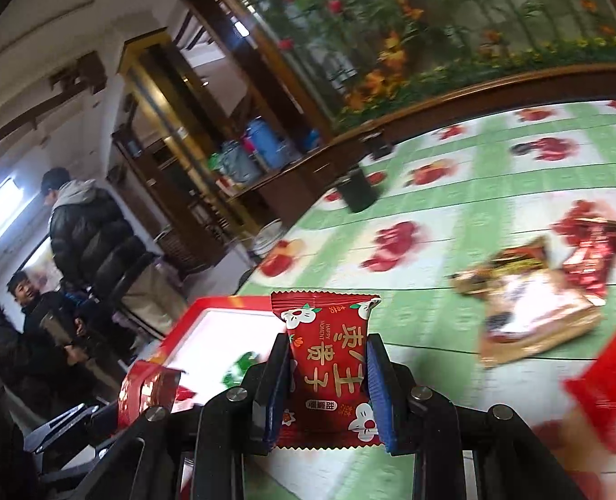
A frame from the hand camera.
Q1. Please report the distance between the lens and the surface at column 515, row 382.
Options: 0.25 m | 0.17 m | 0.11 m | 0.08 m
A1. 0.11 m

Q2. If you measured from the camera, would the surface at column 372, row 167 or the surface at column 215, row 275 be closer?
Options: the surface at column 372, row 167 | the surface at column 215, row 275
A2. the surface at column 372, row 167

Q3. What's the depth of the surface at column 277, row 298 in this frame?
Options: 0.07 m | 0.14 m | 0.26 m | 0.04 m
A3. 0.14 m

Q4. The surface at column 485, row 80 and the surface at column 328, row 239: which is further from the camera?
Options: the surface at column 485, row 80 | the surface at column 328, row 239
A4. the surface at column 485, row 80

Q5. Report the depth value at the surface at column 371, row 199.
Options: 0.85 m | 0.43 m
A5. 0.43 m

